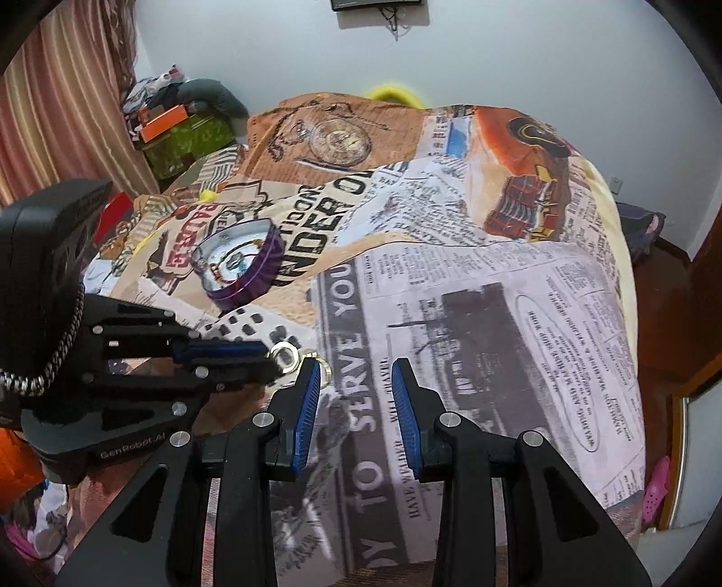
Tell me the distance from the camera to the point at (517, 147). Use inches. 16.5
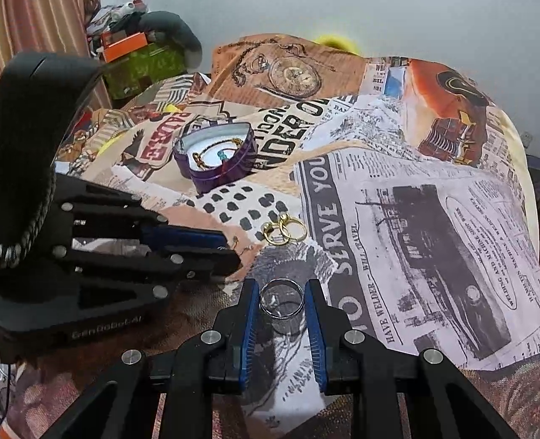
Tell me the distance from the camera to the point at (292, 323). Use inches. 5.3
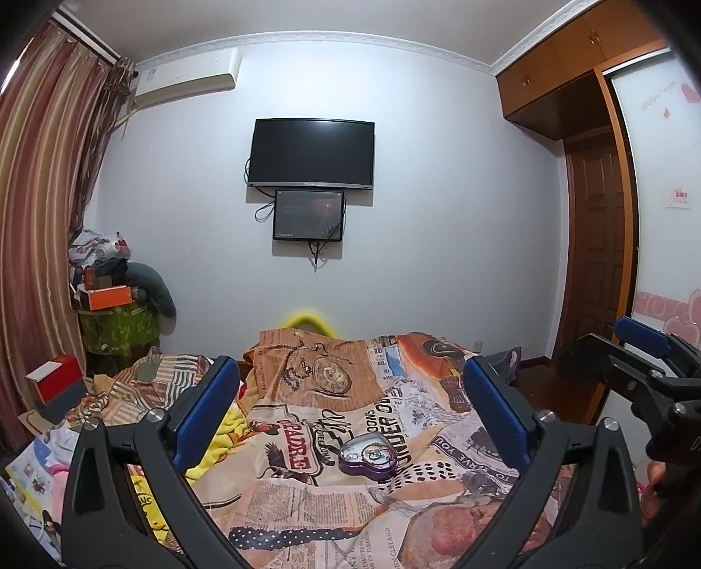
Tell me the distance from the camera to the point at (354, 116). Use inches. 58.6
